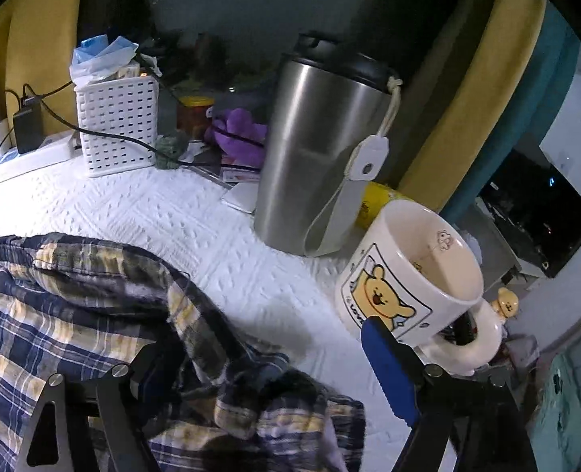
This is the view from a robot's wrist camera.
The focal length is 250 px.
[request] Say which is nearer to the lens: pixel 320,266 or pixel 344,381.
[reply] pixel 344,381
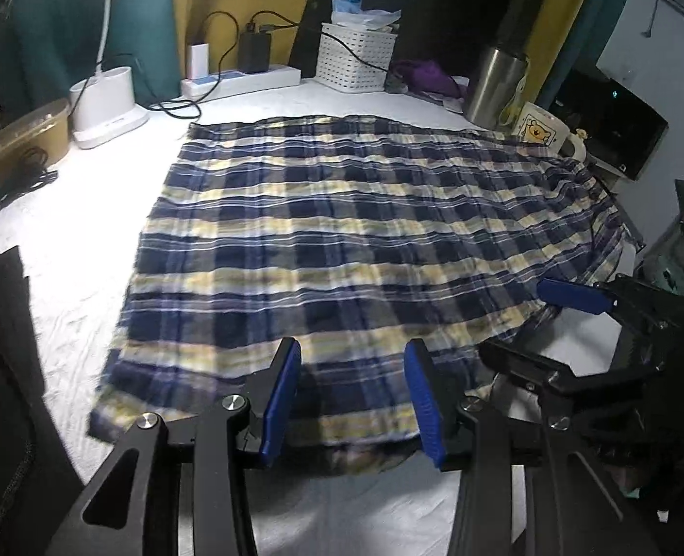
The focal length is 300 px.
[request] Say which is nearer to the lens: pixel 493,274 or pixel 401,403.
[reply] pixel 401,403
